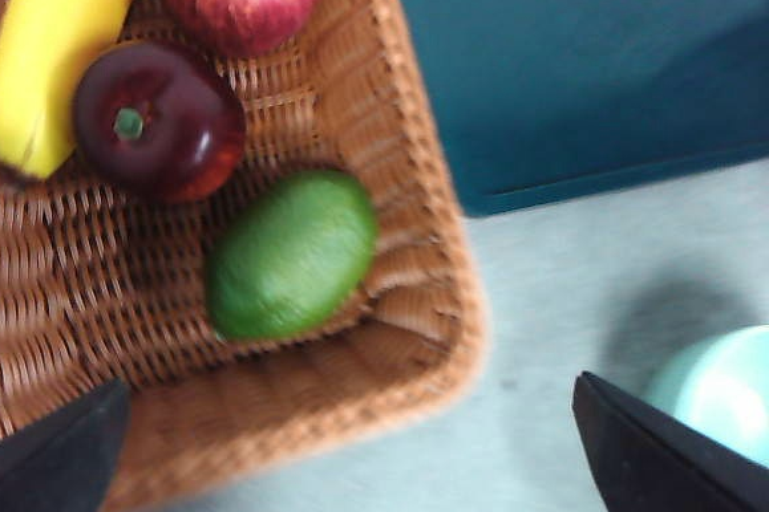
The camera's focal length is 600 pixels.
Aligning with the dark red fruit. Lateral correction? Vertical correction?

Left: 2.8 inches, then up: 1.4 inches

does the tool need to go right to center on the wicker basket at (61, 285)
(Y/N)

N

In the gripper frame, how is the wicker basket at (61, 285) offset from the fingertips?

Left: 5.0 inches, then down: 1.4 inches, then forward: 5.2 inches

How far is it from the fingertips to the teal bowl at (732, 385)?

11.8 inches

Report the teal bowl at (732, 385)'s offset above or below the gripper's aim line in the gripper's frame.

Down: 4.7 inches

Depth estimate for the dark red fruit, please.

8.8 inches

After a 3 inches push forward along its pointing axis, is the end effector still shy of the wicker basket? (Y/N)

Y

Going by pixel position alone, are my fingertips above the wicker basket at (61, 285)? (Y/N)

N

